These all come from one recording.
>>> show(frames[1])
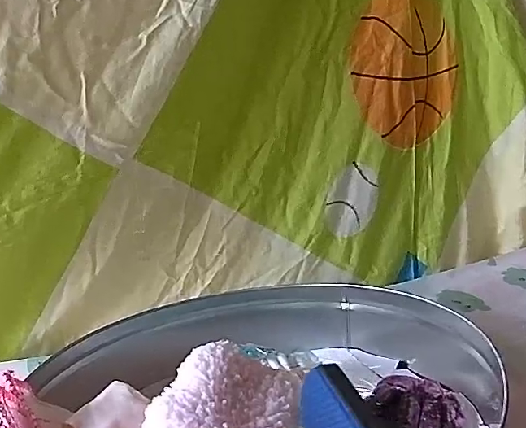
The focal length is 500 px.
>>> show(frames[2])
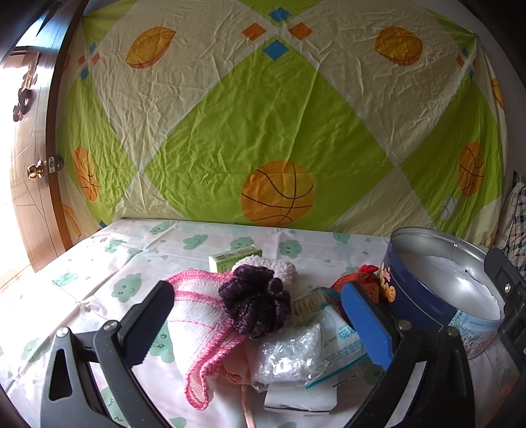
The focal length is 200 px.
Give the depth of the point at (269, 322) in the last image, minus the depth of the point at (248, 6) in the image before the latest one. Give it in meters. -0.289 metres.
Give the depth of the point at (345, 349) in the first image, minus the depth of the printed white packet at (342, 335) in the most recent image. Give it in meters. 0.242 metres.
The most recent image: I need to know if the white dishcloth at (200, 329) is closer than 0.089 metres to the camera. No.
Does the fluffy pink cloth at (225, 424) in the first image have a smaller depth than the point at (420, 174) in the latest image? Yes.
